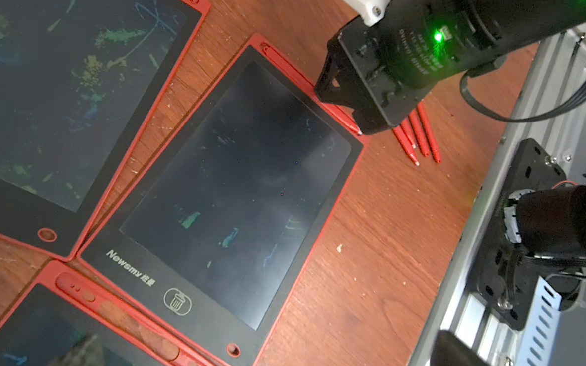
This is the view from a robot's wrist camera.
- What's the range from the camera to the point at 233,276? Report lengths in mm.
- 254 millimetres
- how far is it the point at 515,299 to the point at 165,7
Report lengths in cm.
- 40.5 centimetres
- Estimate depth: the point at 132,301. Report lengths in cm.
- 22.4 centimetres
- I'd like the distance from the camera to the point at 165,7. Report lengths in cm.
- 25.9 centimetres
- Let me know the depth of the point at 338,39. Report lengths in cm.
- 19.4 centimetres
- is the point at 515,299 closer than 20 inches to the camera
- yes
